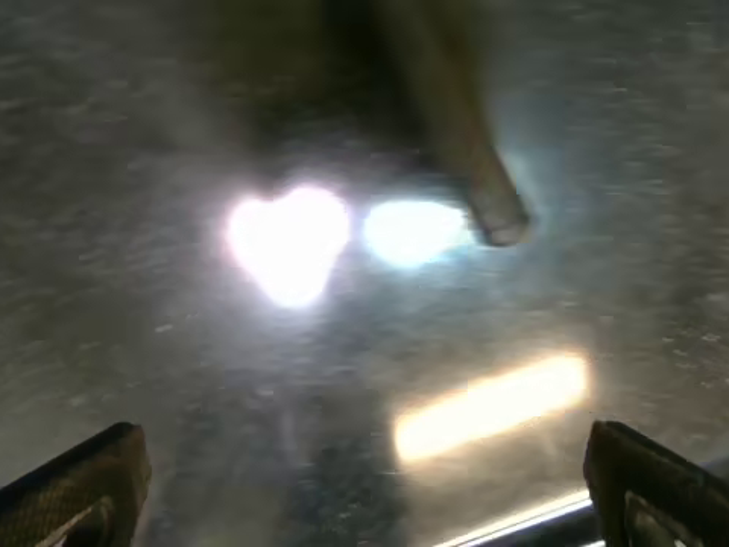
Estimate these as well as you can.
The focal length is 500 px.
- closer to camera (pixel (x=143, y=427) vs pixel (x=406, y=131)): Pixel (x=406, y=131).
- pixel (x=214, y=373) distance from pixel (x=462, y=40): 14.2cm.
- pixel (x=142, y=152) distance to camera: 15.4cm.
- camera-to-pixel (x=148, y=63) distance: 14.3cm.
